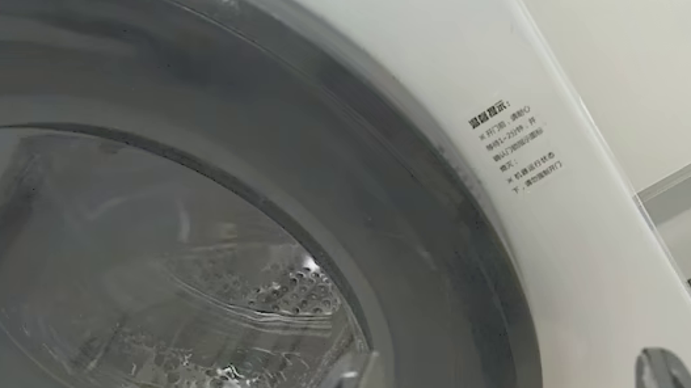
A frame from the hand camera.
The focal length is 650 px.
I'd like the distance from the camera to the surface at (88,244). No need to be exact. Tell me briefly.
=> 45 centimeters or so.
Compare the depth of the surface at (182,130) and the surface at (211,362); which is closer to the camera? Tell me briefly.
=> The surface at (182,130), by the look of it.
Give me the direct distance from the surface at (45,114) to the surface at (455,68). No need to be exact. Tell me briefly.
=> roughly 20 centimeters
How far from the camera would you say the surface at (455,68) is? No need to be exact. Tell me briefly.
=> 34 centimeters or so.
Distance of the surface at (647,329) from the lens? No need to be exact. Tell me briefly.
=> Estimated at 37 centimeters.
